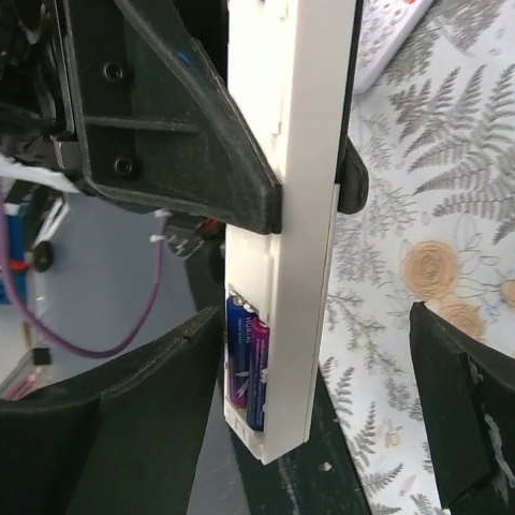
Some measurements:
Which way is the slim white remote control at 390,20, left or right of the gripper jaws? Right.
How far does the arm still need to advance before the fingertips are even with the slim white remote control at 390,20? 24.5 centimeters.
